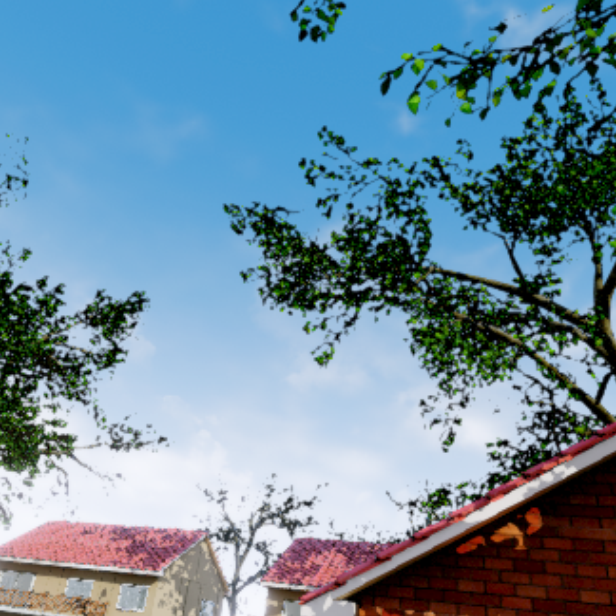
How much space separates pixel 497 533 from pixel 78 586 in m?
38.4

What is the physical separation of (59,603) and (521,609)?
35.6 m

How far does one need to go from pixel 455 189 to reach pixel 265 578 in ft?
77.6

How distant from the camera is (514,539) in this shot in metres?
7.11

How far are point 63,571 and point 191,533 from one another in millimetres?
8464

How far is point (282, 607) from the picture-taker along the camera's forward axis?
34.3 meters

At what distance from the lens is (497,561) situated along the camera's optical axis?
23.1ft

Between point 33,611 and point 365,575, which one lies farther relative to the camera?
point 33,611

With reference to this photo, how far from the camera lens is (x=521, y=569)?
6.94 meters

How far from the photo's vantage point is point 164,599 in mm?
37599

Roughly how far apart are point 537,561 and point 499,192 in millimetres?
25441

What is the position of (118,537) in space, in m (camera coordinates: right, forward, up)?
(-13.39, 42.55, -16.08)

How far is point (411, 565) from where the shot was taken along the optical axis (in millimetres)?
7269

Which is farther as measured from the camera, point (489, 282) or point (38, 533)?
point (38, 533)

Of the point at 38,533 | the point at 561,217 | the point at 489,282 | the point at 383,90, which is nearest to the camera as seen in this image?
the point at 383,90

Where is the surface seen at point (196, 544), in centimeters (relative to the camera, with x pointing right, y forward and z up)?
(-775, 4187, -1625)

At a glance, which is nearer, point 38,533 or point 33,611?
point 33,611

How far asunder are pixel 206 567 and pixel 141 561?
641 centimetres

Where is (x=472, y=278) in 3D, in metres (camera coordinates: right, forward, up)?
(9.17, 34.71, 1.68)

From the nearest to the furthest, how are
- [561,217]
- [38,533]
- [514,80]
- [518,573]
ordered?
1. [518,573]
2. [514,80]
3. [561,217]
4. [38,533]

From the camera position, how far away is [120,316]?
36.8m

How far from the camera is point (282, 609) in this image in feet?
112

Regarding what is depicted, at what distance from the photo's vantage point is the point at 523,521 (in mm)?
7170
